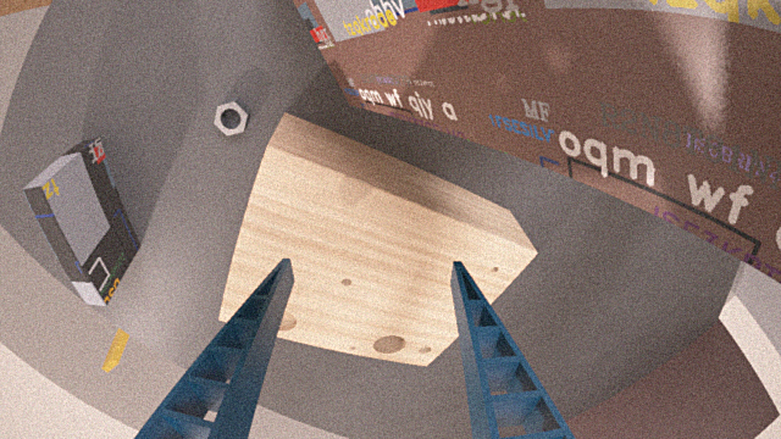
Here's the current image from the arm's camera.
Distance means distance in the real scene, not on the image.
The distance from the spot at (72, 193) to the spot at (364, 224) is 15.9 cm.
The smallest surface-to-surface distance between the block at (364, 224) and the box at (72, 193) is 7.1 cm.
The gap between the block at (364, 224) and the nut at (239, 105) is 1.6 cm.
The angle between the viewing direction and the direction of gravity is 36°.
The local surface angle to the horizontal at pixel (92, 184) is 90°.
